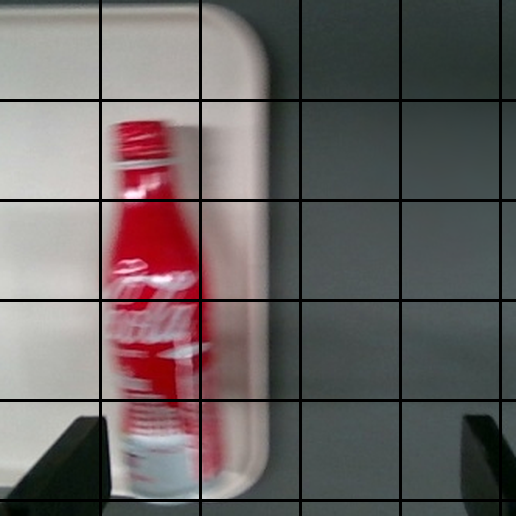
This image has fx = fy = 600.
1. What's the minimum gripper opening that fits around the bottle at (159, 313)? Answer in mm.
About 48 mm
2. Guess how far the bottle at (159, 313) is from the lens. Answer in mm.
About 284 mm
